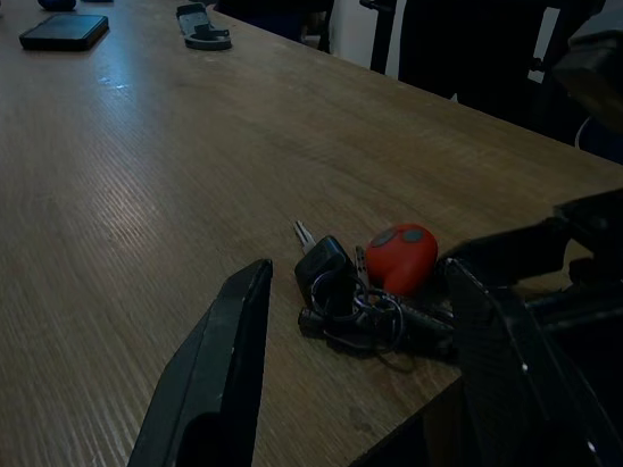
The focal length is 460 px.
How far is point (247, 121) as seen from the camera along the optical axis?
43.2 centimetres

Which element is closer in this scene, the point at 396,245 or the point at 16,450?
the point at 16,450

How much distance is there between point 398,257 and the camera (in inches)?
9.56

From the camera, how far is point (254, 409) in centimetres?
8.8

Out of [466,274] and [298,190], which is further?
[298,190]

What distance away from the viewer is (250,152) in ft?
1.225

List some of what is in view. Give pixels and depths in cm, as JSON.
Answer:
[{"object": "keys", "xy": [354, 294], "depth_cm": 22.3}]

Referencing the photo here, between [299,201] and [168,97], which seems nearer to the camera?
[299,201]

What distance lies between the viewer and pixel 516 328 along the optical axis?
0.079 meters

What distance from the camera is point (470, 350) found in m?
0.094

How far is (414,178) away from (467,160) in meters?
0.071

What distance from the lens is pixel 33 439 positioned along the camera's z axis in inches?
6.62

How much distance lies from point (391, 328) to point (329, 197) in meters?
0.134

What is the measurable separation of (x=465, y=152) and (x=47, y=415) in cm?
36.5

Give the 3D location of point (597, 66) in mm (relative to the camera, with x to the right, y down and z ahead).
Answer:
(107, -63, 162)

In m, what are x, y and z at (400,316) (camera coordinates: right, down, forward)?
(0.042, 0.038, 0.212)

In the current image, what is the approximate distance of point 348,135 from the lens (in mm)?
421

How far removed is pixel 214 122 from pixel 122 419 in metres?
0.304
